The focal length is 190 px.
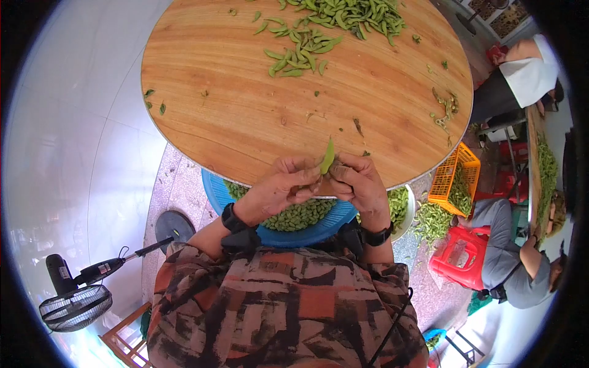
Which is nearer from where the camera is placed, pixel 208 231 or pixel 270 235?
pixel 208 231

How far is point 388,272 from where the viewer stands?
31.3cm

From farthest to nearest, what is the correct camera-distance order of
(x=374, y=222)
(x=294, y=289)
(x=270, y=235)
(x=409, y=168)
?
(x=270, y=235)
(x=409, y=168)
(x=374, y=222)
(x=294, y=289)

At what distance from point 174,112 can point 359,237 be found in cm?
48.1

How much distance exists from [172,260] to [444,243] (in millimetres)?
1668

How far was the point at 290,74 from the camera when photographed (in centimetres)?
35.3

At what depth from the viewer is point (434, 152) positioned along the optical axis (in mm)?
342

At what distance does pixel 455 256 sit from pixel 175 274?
1.886 m

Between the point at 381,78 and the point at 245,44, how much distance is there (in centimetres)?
33.6

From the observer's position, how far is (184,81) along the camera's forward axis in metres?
0.363

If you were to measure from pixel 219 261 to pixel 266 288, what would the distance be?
124 mm

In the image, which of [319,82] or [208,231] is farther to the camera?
[319,82]

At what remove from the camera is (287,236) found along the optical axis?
436 mm

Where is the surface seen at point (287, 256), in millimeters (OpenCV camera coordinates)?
(-8, 141, 311)

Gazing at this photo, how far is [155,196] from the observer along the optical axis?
112.9 cm

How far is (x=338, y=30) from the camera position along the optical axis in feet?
1.169

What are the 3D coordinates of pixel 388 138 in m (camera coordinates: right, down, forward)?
(0.199, -0.078, 0.348)

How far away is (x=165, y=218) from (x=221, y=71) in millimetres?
1244

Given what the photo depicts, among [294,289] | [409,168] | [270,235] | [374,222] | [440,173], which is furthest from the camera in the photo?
[440,173]

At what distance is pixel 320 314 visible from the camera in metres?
0.201

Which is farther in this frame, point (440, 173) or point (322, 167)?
point (440, 173)

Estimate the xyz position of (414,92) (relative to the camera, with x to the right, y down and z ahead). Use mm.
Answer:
(297, -203, 350)

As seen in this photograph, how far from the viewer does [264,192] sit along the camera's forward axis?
268 mm
